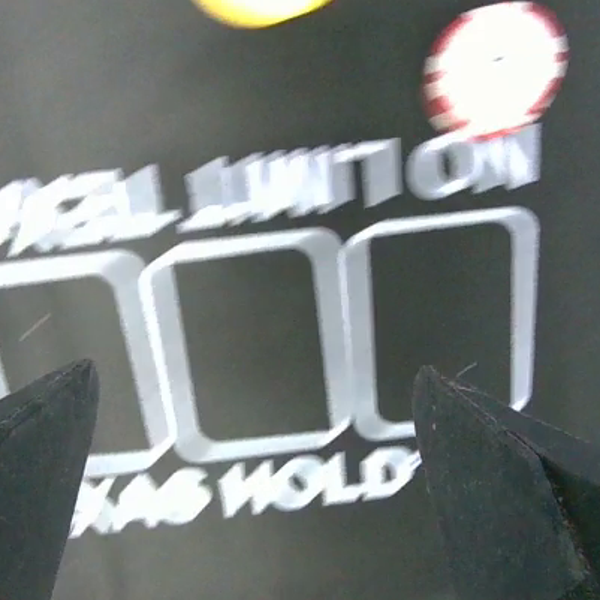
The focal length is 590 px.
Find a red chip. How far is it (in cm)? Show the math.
Location: (494, 72)
Opposite edges: (424, 70), (564, 70)
Apparent span = 564 - 424 = 140 px
True span ≈ 5.2 cm
Distance from the camera = focal length * true span / apparent span = 590 * 5.2 / 140 = 21.9 cm
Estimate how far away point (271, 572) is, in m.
0.285
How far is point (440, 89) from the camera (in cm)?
21.3
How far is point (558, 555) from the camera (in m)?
0.077
